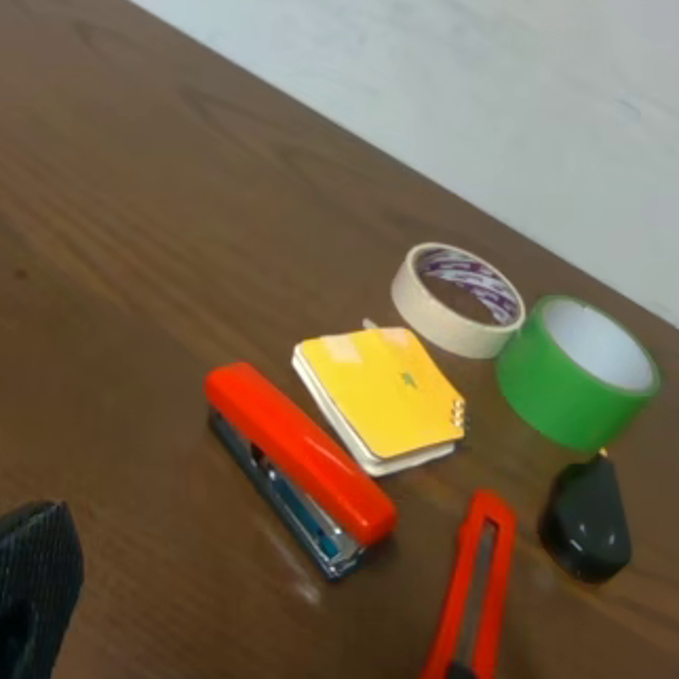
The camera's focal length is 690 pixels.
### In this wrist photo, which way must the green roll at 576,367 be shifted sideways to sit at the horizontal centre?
left

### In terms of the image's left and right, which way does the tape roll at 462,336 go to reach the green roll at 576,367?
right

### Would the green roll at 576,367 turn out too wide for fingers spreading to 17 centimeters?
no

